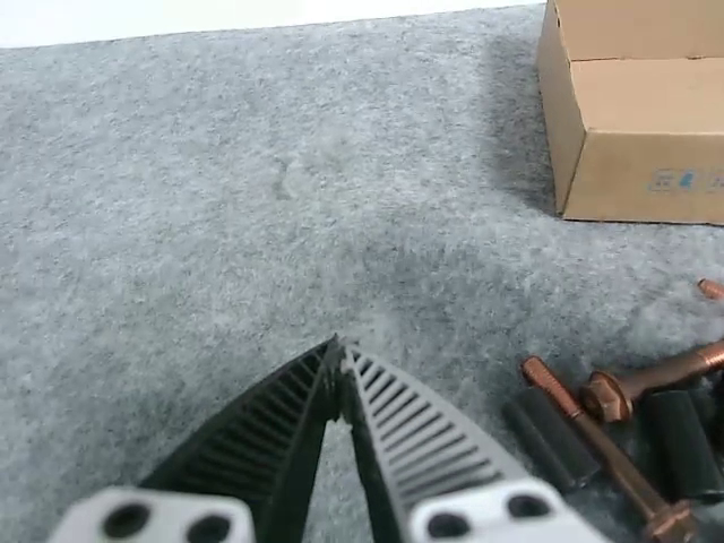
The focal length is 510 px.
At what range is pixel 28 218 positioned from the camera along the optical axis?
0.30 metres

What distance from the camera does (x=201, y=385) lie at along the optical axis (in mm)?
216

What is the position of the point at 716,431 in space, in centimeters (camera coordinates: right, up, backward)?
(12.0, -5.4, -17.3)

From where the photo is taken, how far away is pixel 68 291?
258mm

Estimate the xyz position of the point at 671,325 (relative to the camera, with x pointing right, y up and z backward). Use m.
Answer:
(0.125, -0.022, -0.208)

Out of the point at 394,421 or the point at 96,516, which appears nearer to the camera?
the point at 96,516

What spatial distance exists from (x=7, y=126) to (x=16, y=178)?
0.07 m

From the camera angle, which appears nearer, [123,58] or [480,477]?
[480,477]

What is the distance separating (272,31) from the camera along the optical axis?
1.338 feet

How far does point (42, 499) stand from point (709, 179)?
0.980 feet

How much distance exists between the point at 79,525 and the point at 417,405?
61 mm

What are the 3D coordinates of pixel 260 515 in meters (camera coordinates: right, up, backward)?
(-0.015, -0.037, -0.077)

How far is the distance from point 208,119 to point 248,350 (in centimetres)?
18.8

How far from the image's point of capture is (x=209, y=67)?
0.39 m

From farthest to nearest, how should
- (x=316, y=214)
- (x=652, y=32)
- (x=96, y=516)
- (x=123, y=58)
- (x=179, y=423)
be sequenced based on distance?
(x=123, y=58), (x=652, y=32), (x=316, y=214), (x=179, y=423), (x=96, y=516)

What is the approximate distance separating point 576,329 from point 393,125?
170mm

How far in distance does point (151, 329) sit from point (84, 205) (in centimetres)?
11.1

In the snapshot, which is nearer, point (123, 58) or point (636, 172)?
point (636, 172)

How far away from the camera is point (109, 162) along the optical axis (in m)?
0.32

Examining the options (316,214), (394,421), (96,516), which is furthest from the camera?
(316,214)

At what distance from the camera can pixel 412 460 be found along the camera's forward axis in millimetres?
89

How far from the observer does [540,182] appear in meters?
0.27

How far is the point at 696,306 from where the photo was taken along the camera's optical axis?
8.36 inches
